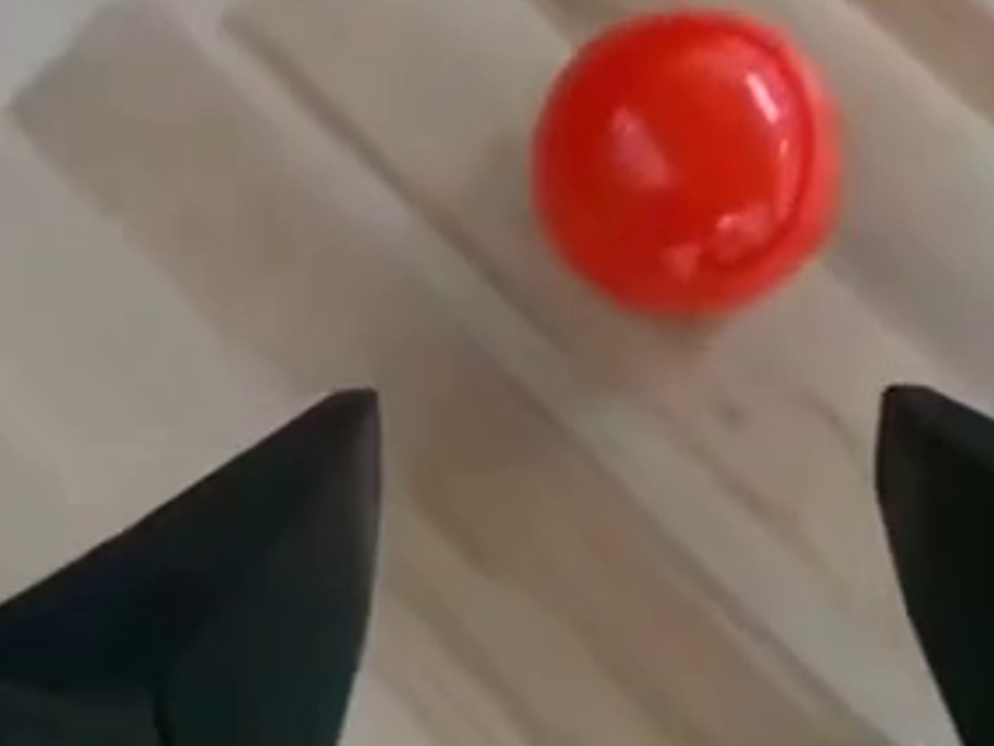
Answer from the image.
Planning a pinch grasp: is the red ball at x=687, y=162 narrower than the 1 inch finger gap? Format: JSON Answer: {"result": false}
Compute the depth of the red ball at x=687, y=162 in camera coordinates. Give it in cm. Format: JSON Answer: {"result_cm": 18.9}
